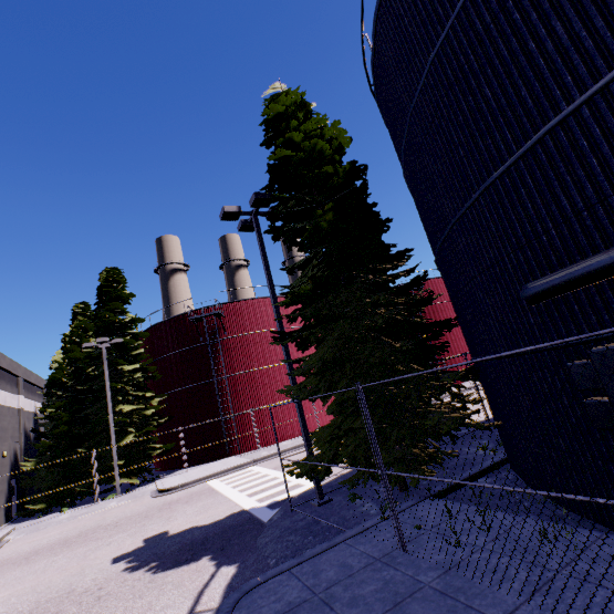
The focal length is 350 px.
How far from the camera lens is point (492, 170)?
6325 mm

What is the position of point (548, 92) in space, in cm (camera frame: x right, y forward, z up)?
(358, 509, 319)

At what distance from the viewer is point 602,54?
442 cm

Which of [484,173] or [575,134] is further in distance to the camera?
[484,173]

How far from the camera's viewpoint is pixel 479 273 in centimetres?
748

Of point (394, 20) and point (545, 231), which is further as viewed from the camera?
point (394, 20)

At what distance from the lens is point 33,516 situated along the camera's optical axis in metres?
23.5

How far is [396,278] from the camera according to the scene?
1169cm

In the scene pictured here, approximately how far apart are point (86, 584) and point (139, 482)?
1807 cm

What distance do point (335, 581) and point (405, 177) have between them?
10698 millimetres

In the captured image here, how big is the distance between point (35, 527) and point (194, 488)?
9.02m

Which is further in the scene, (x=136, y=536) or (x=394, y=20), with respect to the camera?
(x=136, y=536)

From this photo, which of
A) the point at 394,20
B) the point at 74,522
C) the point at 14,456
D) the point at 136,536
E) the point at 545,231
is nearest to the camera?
the point at 545,231

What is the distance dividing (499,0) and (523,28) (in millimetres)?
755

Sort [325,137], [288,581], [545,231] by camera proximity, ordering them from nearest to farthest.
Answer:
[545,231]
[288,581]
[325,137]

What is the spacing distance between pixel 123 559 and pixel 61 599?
1896 mm

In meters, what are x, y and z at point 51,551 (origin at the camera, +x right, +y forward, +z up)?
(-9.91, 14.22, -9.46)

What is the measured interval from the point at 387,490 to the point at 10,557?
17.5 m

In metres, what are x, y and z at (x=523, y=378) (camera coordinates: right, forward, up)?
(4.24, 6.89, -1.39)

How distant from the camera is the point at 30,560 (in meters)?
13.8

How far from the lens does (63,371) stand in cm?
2704

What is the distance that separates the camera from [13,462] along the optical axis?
26148 millimetres

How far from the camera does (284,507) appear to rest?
11.4m
